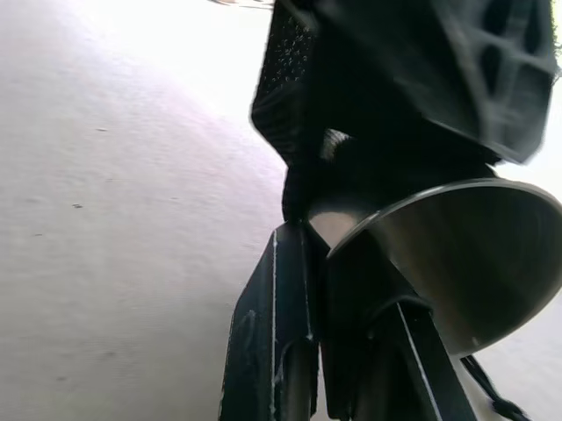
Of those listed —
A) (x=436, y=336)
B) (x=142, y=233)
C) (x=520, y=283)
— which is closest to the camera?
(x=436, y=336)

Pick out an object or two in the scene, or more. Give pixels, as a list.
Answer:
- metal cup (456, 254)
- pouch (299, 79)

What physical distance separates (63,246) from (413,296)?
0.377 feet

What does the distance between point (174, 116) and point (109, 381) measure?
0.467 ft

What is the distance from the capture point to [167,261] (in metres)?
0.124

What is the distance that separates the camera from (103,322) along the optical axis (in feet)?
0.340

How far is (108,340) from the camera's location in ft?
0.327

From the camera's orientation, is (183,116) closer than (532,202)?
No

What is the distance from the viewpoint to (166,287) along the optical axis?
117 mm

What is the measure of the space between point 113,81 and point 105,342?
16.7 cm

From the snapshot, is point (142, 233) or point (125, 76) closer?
point (142, 233)

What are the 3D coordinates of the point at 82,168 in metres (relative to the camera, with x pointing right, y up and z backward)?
(-0.084, 0.018, -0.150)

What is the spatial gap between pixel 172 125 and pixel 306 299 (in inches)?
6.04

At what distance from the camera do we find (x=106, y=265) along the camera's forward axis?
11.8 centimetres

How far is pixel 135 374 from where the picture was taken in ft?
0.309

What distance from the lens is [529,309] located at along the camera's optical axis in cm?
8.1

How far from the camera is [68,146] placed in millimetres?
158

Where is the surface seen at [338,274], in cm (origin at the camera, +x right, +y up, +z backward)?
(1.1, -1.2, -6.5)
